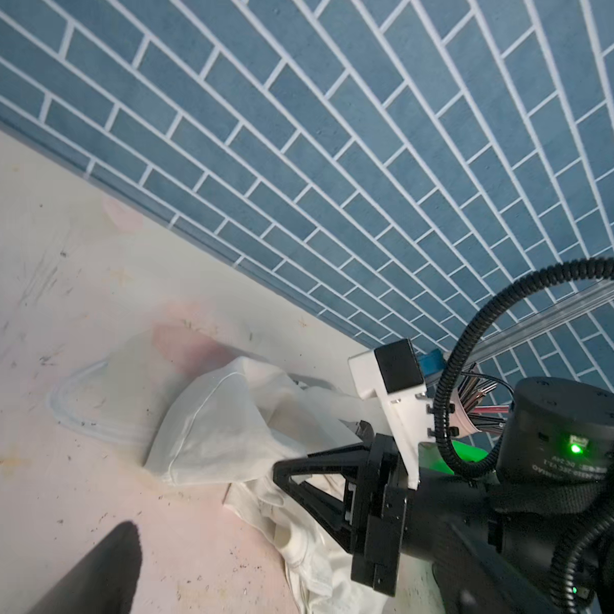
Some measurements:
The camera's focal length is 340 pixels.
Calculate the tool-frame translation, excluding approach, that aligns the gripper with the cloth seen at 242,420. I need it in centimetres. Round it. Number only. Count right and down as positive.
(-4, 12)
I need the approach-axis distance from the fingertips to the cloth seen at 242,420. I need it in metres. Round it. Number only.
0.18
